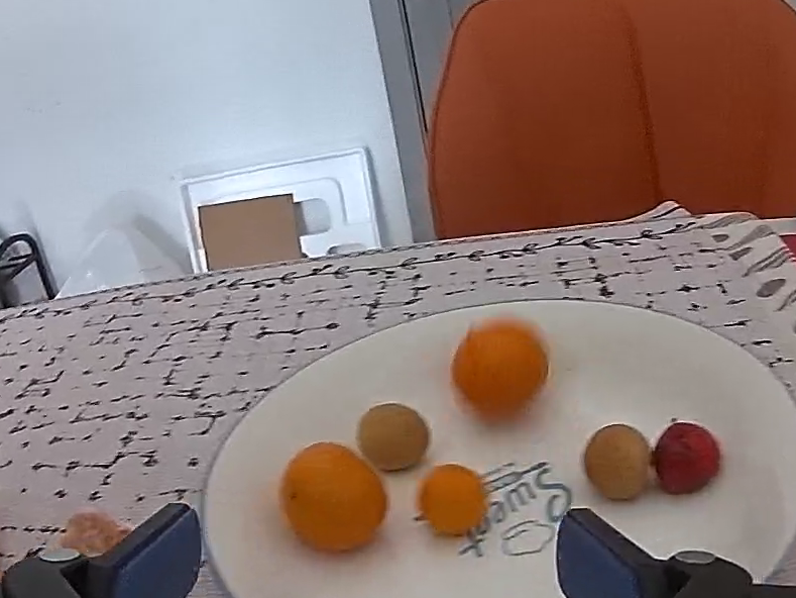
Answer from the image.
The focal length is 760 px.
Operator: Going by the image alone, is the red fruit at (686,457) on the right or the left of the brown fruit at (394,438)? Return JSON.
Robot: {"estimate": "right"}
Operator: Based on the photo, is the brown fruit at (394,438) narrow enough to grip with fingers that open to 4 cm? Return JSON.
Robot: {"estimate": true}
